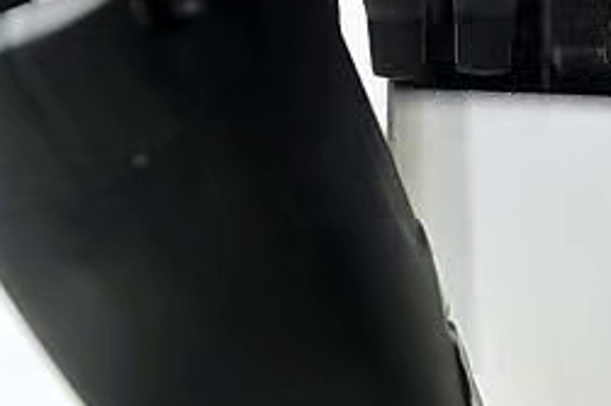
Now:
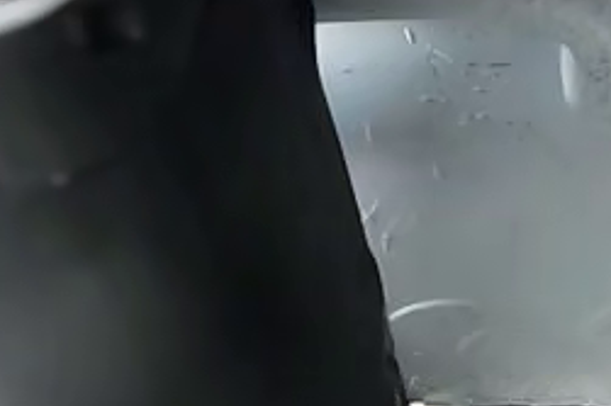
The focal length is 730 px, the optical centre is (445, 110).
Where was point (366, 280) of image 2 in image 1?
on the gripper
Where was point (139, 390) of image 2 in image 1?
on the gripper
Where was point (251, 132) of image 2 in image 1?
on the gripper
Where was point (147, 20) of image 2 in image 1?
on the gripper
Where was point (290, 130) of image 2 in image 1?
on the gripper
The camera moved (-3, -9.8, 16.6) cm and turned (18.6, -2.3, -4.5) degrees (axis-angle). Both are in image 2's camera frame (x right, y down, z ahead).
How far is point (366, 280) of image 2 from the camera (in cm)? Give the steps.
Match in image 1: it moves with the camera, so can't triangulate
Estimated depth ≈ 7.6 cm
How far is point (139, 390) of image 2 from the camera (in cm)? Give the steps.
Match in image 1: it moves with the camera, so can't triangulate
Estimated depth ≈ 6.3 cm
